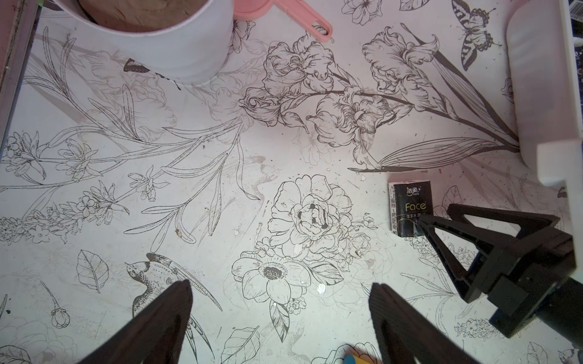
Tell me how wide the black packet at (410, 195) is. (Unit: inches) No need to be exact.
2 inches
